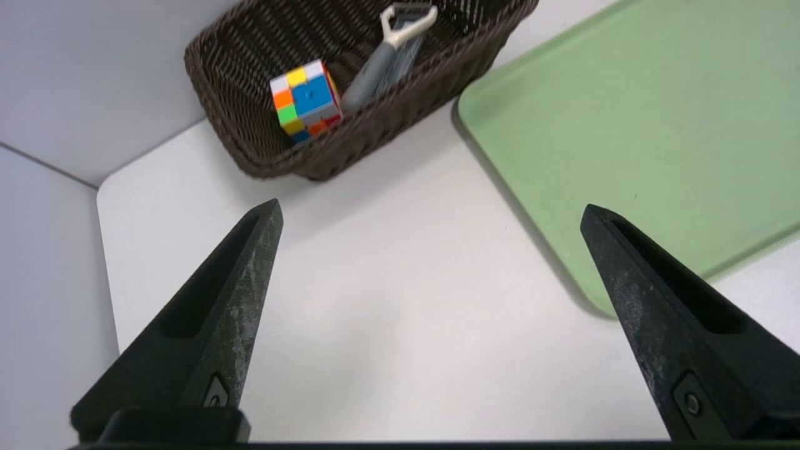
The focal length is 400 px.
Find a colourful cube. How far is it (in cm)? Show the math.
Location: (304, 89)
Opposite edges: (278, 114), (335, 89)
Apparent size = sqrt((335 - 278)**2 + (114 - 89)**2) = 62 px
Actual size ~ 6.0 cm
Depth = focal length * actual size / apparent size = 400 * 6.0 / 62 = 38.7 cm
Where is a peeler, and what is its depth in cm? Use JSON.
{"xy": [373, 66], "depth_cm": 41.4}
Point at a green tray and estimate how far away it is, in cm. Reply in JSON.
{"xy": [637, 120], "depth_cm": 36.9}
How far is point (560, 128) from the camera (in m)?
0.385
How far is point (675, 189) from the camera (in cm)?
34.0
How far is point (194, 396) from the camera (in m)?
0.067
